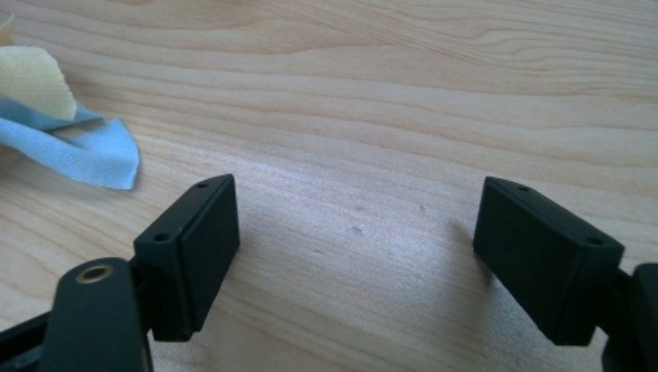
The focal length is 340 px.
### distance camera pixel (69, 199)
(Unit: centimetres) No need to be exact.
11 cm

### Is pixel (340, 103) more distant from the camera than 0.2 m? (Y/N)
N

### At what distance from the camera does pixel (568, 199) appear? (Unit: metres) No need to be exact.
0.11 m

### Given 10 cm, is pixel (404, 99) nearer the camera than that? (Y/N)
N

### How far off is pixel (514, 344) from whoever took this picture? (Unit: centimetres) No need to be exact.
9 cm

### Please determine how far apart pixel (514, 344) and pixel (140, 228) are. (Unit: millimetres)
113 mm

